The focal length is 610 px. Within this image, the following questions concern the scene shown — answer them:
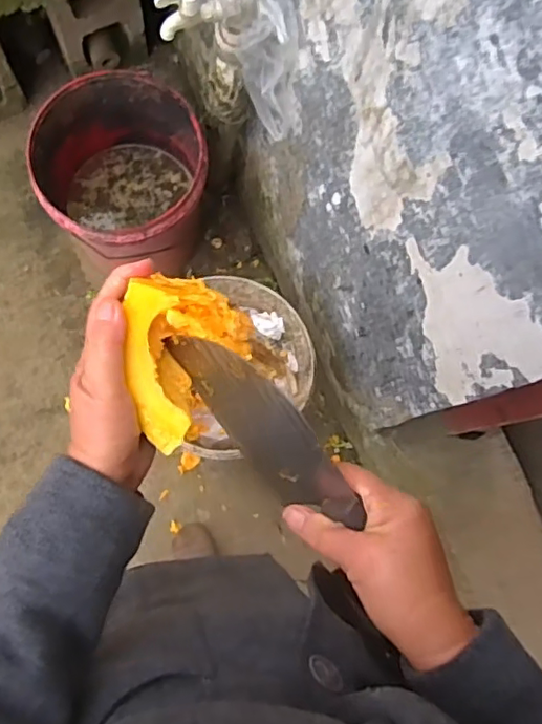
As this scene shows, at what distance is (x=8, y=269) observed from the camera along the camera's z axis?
1284 mm

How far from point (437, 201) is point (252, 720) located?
57.6cm

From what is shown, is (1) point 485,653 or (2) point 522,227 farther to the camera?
(2) point 522,227

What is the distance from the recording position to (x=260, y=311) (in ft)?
3.695

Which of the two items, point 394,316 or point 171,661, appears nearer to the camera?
point 171,661

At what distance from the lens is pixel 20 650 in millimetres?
329

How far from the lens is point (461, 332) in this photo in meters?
0.764

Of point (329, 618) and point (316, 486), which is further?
point (329, 618)

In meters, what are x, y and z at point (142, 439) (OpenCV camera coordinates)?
(-0.085, 0.049, 0.384)

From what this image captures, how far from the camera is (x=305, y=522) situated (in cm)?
40.5

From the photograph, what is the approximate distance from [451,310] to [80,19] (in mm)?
944

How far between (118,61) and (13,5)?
39.9 centimetres

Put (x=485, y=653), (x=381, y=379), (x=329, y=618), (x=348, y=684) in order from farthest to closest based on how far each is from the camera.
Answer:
(x=381, y=379), (x=329, y=618), (x=348, y=684), (x=485, y=653)

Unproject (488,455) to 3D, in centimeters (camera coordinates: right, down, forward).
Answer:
(39.7, 17.6, 123.2)

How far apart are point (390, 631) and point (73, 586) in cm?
18.5

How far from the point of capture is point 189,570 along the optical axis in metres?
0.579

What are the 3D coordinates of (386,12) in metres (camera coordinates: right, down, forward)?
(0.114, -0.364, 0.651)

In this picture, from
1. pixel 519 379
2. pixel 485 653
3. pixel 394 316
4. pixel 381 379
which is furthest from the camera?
pixel 381 379

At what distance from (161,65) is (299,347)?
2.648ft

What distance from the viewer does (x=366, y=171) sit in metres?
0.814

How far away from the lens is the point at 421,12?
600mm

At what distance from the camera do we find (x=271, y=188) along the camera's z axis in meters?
1.160

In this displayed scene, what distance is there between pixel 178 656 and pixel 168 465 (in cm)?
93.6
